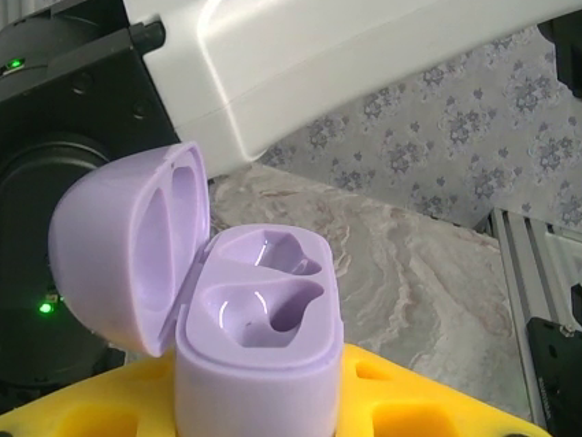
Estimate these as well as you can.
Q: Which one is closer up, pixel (x=32, y=315) or pixel (x=552, y=322)?
1) pixel (x=32, y=315)
2) pixel (x=552, y=322)
A: 1
Q: Give me the depth of pixel (x=358, y=136).
1) 738 mm
2) 430 mm
A: 1
Q: Farther one, pixel (x=451, y=108) or pixel (x=256, y=385)?
1) pixel (x=451, y=108)
2) pixel (x=256, y=385)
A: 1
